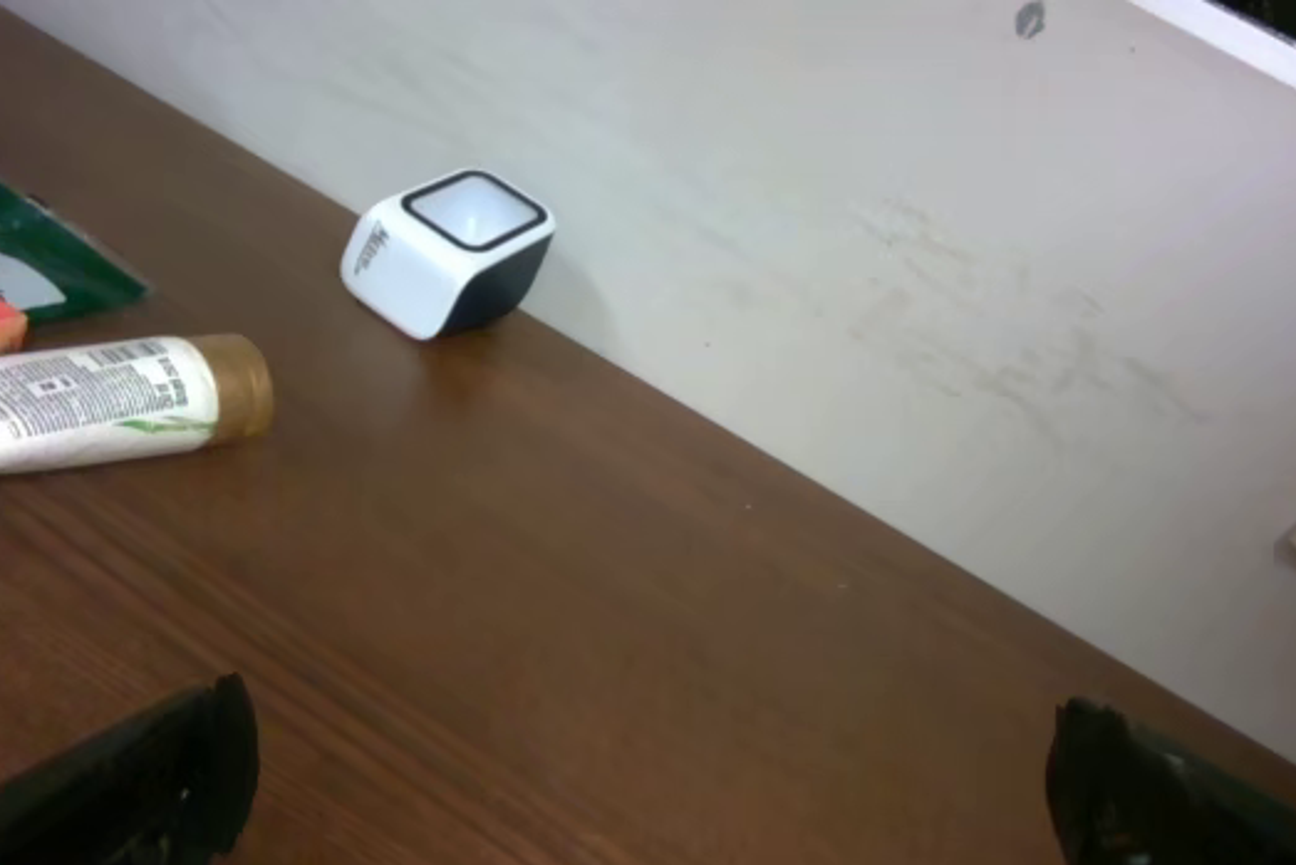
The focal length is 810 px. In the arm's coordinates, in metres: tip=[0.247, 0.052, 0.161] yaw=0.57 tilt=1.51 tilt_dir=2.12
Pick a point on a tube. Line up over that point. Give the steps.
Tube: at (140, 397)
Spot straight below the gripper: below the image
Gap right in the image ≈ -0.150 m
Gap up in the image ≈ 0.207 m
Image right, in the arm's axes = (cos(yaw), sin(yaw)) = (cos(0.57), sin(0.57)) = (0.842, 0.540)
Image up, in the arm's axes = (-sin(yaw), cos(yaw)) = (-0.540, 0.842)
Move = gap right × image right + gap up × image up = -0.150 × (0.842, 0.540) + 0.207 × (-0.540, 0.842) = (-0.238, 0.093) m
New position = tip + move = (0.247, 0.052) + (-0.238, 0.093) = (0.009, 0.145) m
Length of the move = √((-0.238)² + 0.093²) = 0.256 m
Already lined up (within 0.02 m)? 0.256 ≥ 0.02, so no
